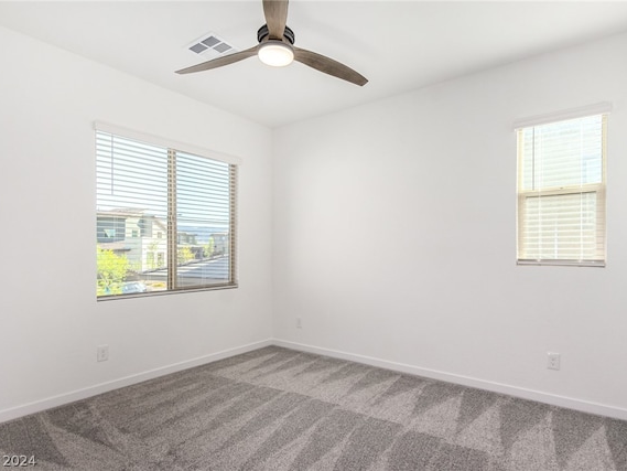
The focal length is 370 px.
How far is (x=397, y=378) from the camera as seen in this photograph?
337 cm

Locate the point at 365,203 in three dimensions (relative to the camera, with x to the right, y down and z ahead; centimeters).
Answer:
(55, -34, 389)

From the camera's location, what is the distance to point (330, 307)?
4.15m

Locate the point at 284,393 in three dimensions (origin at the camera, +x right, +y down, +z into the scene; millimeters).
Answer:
(-235, 1303, 3052)

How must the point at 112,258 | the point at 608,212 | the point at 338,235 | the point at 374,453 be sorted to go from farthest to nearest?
the point at 338,235, the point at 112,258, the point at 608,212, the point at 374,453

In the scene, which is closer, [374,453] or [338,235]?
[374,453]

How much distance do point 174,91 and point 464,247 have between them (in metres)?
3.09

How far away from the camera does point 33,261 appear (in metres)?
2.72

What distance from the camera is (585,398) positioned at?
2640 millimetres

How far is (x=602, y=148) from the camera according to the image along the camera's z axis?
2659 millimetres

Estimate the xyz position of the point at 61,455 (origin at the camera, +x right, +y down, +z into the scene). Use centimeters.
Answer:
(-145, 126, 215)

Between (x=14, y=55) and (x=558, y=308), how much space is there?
437cm

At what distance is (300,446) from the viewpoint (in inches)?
88.0

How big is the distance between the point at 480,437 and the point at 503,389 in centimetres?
83

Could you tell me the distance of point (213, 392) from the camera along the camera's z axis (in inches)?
121

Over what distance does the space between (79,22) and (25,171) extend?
1106 millimetres

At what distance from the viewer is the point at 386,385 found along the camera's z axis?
3.21m

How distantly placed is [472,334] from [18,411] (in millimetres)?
3494

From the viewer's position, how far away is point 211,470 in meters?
2.00

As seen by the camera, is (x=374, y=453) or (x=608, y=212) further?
(x=608, y=212)

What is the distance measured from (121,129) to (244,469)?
280cm

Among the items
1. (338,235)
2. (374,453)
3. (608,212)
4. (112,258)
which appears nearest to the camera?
(374,453)
